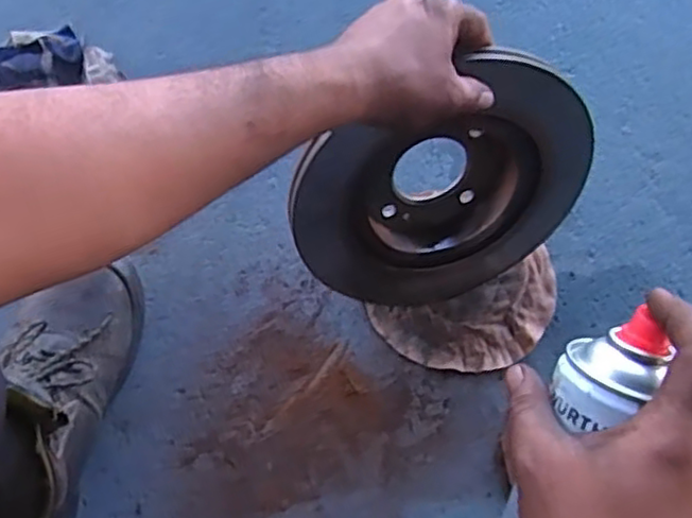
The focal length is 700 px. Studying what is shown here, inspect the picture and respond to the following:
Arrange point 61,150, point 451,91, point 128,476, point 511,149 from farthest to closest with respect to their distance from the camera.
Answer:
point 128,476 → point 511,149 → point 451,91 → point 61,150

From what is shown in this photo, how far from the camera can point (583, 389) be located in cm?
32.8

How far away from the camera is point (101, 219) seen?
1.094 feet

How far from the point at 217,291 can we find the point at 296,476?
18.7cm

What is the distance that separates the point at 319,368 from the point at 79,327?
21.6cm

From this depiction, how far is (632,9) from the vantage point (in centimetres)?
78.3

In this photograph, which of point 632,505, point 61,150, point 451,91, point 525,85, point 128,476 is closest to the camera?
point 632,505

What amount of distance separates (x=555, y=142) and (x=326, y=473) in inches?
13.76

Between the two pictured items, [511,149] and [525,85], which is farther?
[511,149]

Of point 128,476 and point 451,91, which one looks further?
point 128,476

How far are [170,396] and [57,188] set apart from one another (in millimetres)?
375

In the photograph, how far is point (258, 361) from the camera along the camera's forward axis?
66.1 centimetres

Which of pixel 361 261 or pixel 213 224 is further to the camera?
pixel 213 224

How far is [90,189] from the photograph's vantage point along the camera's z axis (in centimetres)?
32.4

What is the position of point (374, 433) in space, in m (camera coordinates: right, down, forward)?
(0.026, 0.160, 0.646)

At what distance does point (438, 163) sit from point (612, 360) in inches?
16.11

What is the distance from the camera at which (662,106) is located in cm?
75.2

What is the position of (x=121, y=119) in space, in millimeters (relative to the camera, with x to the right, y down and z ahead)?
(-105, -65, 329)

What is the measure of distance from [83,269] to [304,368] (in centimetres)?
33.7

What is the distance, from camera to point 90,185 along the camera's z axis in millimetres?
323

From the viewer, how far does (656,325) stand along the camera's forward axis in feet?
1.08

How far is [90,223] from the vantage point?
13.00 inches

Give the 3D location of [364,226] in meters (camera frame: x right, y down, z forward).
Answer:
(0.015, -0.027, 0.584)
